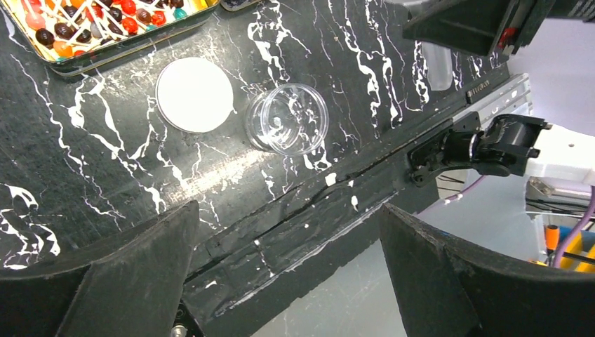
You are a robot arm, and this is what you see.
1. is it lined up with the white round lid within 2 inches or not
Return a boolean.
False
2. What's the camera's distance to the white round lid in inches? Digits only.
13.2
